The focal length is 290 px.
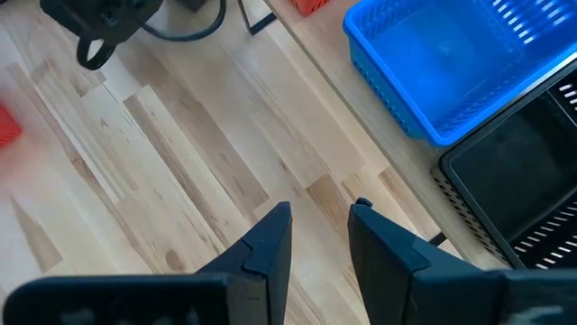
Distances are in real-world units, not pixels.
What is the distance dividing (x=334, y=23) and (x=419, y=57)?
0.081 metres

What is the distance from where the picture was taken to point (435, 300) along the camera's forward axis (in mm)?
53

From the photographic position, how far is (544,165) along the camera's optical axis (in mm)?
255

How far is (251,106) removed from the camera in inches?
15.86

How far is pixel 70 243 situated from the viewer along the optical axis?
38.0 centimetres

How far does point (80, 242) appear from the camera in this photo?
0.381 meters

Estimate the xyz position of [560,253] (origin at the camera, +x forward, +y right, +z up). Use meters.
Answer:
(0.214, 0.197, -0.066)

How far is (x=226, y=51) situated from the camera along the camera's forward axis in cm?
40.9

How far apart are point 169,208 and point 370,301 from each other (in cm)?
35.7

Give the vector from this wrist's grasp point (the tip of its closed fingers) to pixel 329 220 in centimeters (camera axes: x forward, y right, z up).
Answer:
(28.2, 3.8, -5.7)

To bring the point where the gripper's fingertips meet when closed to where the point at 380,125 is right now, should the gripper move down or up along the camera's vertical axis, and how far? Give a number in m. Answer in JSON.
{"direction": "up", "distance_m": 0.052}

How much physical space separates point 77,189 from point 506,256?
0.477m

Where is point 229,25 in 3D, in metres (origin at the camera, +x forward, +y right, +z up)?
(0.413, -0.090, 0.195)

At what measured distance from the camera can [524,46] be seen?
24.1 cm

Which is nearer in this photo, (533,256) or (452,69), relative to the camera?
(533,256)

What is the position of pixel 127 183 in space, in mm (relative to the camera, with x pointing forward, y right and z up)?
(389, -221, -26)

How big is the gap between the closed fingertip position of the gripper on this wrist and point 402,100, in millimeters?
123

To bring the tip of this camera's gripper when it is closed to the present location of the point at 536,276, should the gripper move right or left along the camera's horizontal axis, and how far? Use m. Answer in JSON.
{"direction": "right", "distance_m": 0.019}

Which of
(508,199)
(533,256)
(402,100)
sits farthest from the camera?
(508,199)

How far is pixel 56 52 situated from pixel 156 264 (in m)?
0.325

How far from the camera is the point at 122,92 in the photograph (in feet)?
1.314

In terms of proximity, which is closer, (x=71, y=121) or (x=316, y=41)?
(x=316, y=41)

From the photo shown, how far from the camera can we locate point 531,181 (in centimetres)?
25.4

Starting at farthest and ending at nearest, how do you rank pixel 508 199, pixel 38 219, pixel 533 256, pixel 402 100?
pixel 38 219
pixel 508 199
pixel 533 256
pixel 402 100

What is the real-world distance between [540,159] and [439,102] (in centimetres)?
10.3

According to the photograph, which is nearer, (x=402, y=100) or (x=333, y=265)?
(x=402, y=100)

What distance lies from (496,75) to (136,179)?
1.380 ft
